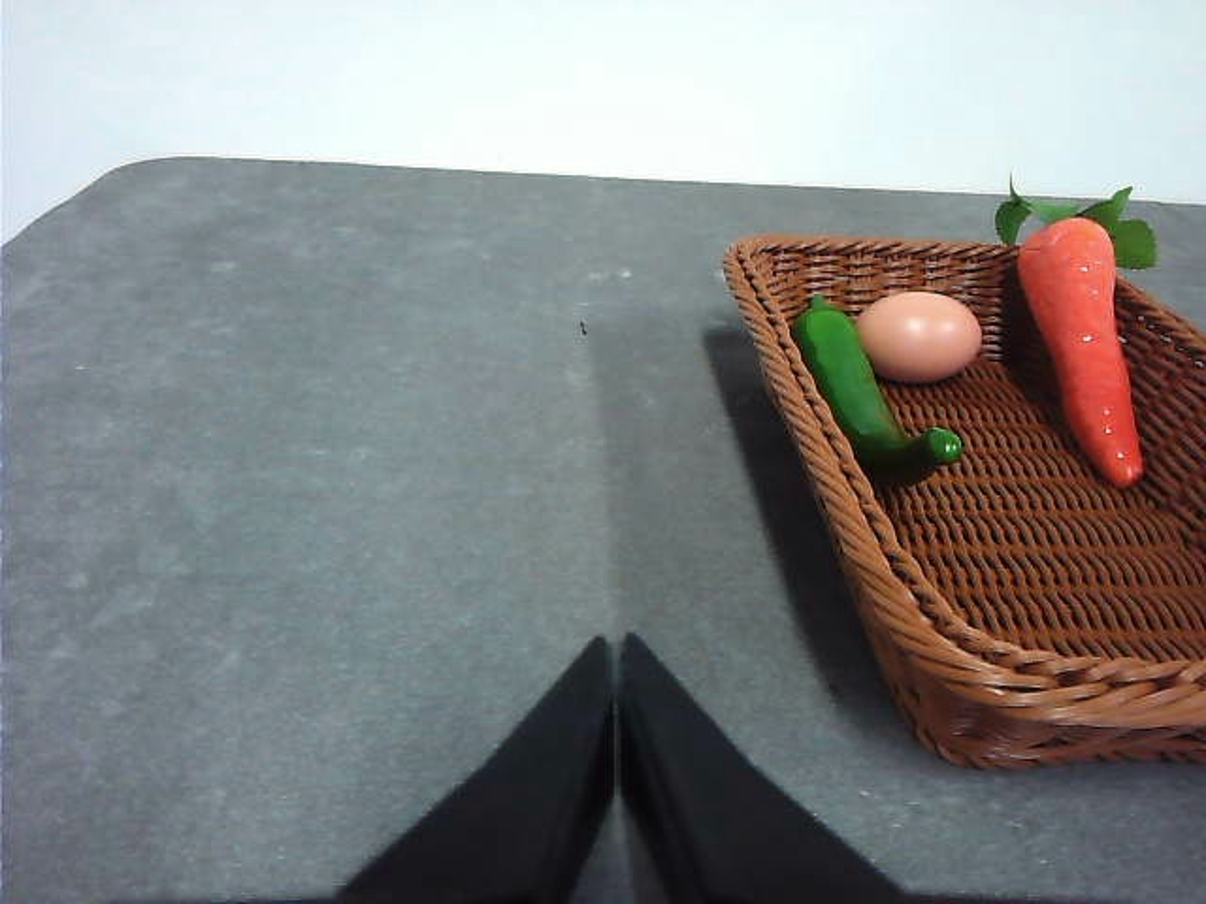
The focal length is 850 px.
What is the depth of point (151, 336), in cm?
44.8
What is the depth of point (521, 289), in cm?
52.6
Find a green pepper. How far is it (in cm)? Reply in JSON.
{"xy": [890, 452], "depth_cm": 32.1}
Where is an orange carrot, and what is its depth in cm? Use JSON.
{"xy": [1065, 262], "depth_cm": 40.2}
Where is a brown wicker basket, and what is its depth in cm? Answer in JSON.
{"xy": [1031, 594], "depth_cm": 30.4}
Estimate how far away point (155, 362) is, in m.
0.426
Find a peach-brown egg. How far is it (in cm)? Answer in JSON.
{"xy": [918, 338], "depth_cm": 40.1}
